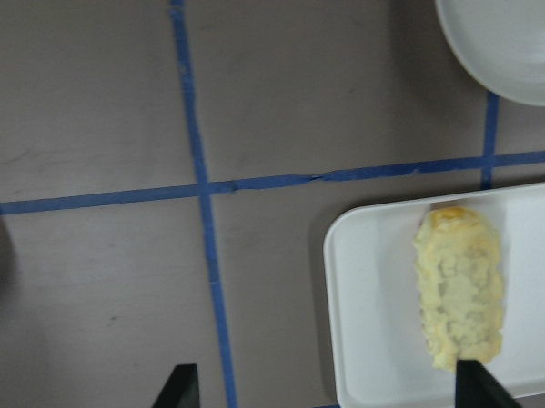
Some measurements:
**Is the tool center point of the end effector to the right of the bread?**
Nope

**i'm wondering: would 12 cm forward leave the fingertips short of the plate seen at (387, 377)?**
Yep

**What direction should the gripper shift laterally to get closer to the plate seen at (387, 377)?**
right

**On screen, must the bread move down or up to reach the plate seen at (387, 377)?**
down

